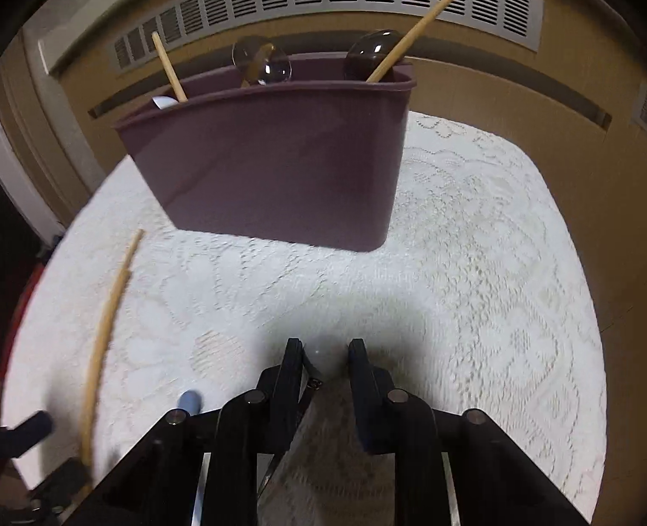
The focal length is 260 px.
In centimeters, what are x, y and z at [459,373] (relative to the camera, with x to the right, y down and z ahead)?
(7.0, 5.6, 11.4)

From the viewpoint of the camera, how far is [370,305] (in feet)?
0.467

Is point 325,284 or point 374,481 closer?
point 374,481

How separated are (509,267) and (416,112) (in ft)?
0.710

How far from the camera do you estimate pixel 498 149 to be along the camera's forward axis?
229 mm

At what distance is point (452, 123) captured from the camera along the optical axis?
0.252 m

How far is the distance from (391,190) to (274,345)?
102 millimetres

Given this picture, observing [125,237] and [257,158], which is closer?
[257,158]

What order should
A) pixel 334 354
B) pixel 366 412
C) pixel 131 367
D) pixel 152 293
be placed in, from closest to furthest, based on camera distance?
1. pixel 366 412
2. pixel 334 354
3. pixel 131 367
4. pixel 152 293

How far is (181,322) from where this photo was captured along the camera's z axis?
144mm

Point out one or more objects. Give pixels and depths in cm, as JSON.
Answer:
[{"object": "chopsticks", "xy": [104, 333], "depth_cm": 14.0}]

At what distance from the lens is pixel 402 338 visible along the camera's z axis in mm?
129

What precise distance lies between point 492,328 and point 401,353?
58 millimetres

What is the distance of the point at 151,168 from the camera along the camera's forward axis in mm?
142

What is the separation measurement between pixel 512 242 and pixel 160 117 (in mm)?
243

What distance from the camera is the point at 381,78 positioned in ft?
0.371

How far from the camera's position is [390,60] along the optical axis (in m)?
0.103

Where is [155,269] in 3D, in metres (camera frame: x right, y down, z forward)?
(-0.128, 0.003, 0.171)
